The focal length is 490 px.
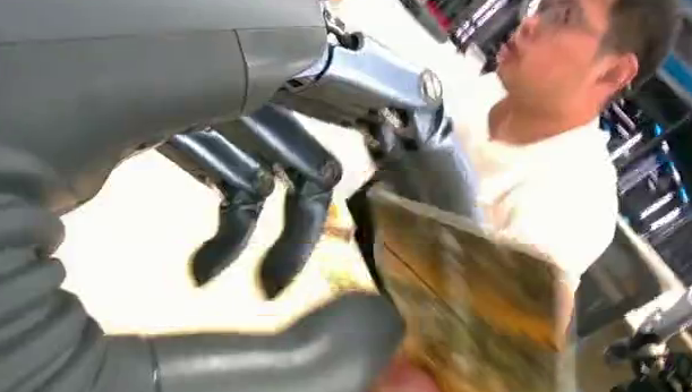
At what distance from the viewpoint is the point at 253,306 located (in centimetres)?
43.6

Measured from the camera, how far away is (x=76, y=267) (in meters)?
0.34

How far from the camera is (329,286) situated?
542mm

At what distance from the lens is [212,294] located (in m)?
0.41

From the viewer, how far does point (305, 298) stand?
1.632ft

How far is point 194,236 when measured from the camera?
44.4cm

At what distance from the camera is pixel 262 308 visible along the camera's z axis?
44.2cm
